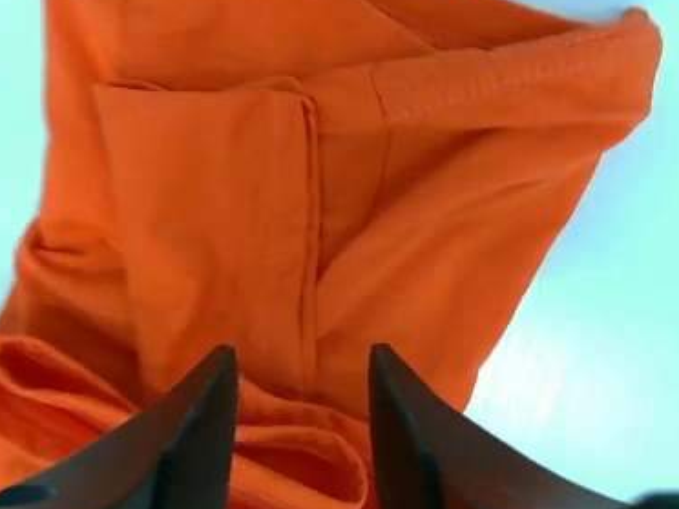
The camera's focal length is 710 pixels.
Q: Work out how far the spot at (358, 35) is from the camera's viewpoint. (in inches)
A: 10.7 in
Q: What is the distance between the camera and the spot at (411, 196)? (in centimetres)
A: 26.5 cm
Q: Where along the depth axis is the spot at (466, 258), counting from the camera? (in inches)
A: 10.9 in
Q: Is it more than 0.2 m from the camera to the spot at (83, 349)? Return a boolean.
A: true
